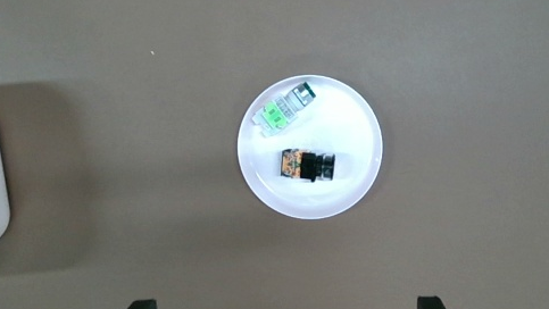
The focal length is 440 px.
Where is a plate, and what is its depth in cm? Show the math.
Pixel: (340, 126)
Edges: (238, 147), (382, 147)
Apparent size = 382 − 238 = 144 px
Actual size ≈ 18.5 cm
Depth = focal length × actual size / apparent size = 440 × 18.5 / 144 = 56.5 cm
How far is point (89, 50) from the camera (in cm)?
57.5
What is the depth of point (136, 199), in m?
0.591
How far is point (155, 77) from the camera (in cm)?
57.6
